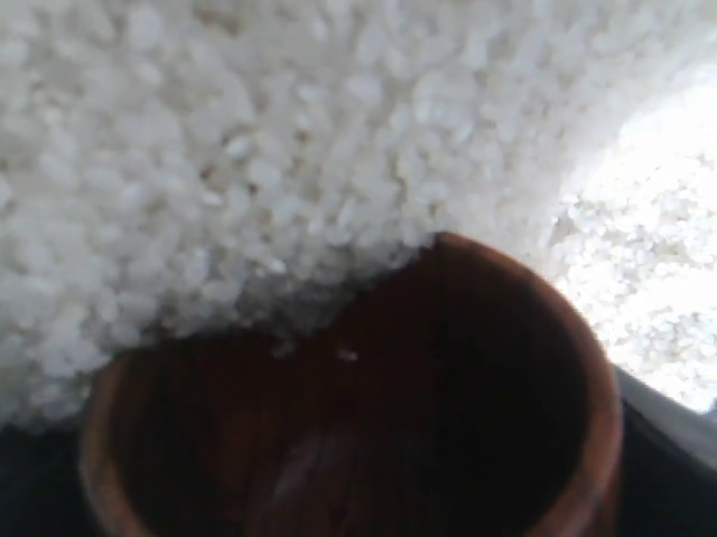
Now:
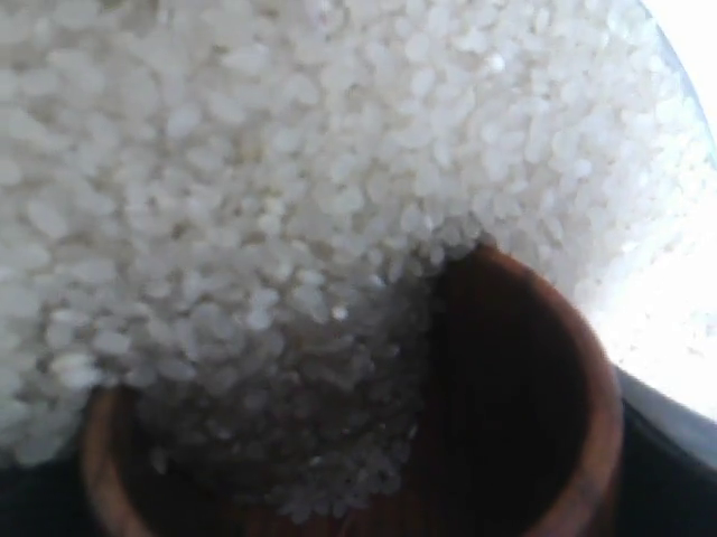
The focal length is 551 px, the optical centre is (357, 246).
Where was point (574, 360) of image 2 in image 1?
on the gripper
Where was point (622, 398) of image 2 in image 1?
on the gripper
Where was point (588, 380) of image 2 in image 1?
on the gripper
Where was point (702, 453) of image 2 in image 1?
on the gripper
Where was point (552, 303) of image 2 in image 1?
on the gripper
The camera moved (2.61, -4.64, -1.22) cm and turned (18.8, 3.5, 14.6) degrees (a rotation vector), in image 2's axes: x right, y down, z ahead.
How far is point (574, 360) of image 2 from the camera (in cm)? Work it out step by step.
Same point in image 1: it moves with the camera, so can't triangulate
Depth by eye ≈ 8.3 cm
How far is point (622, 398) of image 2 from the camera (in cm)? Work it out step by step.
Same point in image 1: it moves with the camera, so can't triangulate
Depth by eye ≈ 8.0 cm
